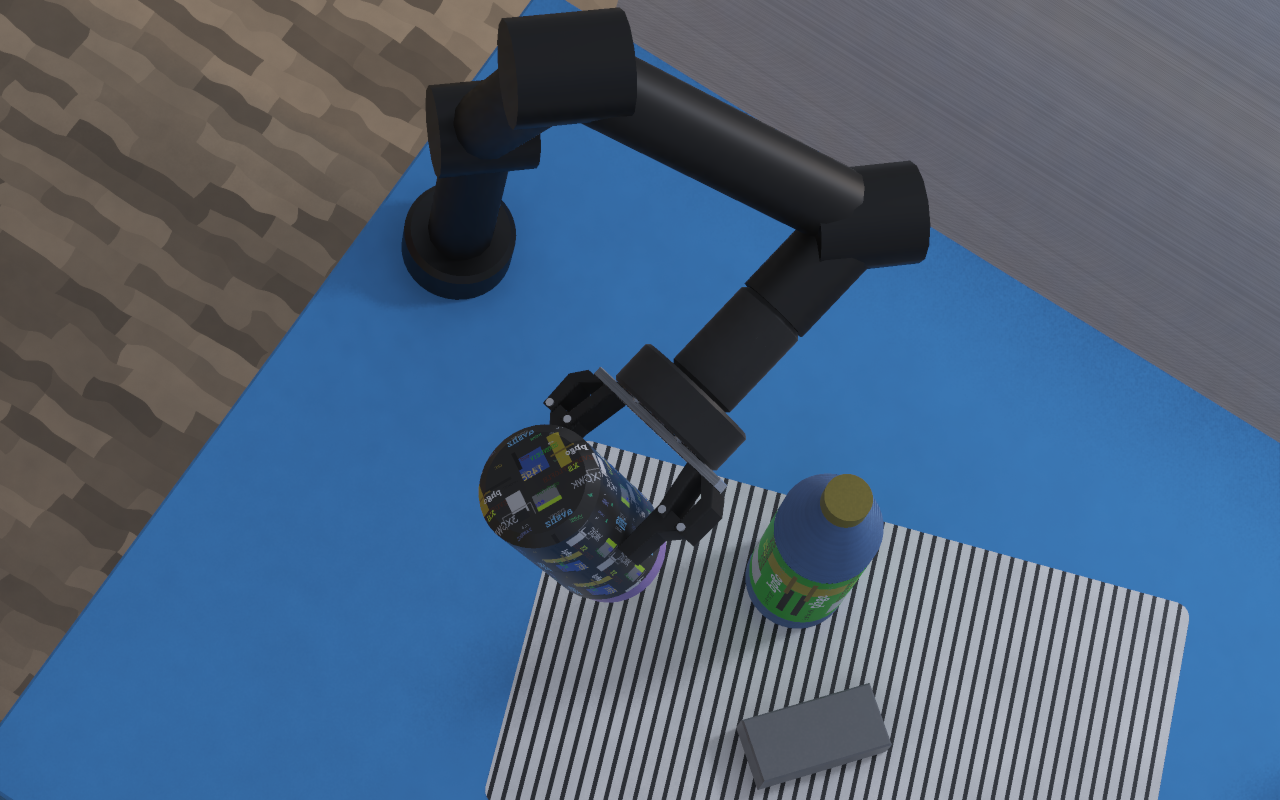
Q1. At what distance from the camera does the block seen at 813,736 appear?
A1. The camera is 189 cm from the block seen at 813,736.

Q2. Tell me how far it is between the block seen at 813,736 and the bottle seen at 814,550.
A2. Somewhere around 14 cm.

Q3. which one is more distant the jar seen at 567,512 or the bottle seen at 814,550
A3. The bottle is the farther one.

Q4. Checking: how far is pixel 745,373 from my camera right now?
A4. It's roughly 161 cm from the lens.

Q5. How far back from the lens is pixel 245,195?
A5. 300 cm, roughly.

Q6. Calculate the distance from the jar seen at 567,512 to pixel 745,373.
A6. Best guess: 13 cm.

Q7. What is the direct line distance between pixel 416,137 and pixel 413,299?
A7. Straight line: 110 cm.

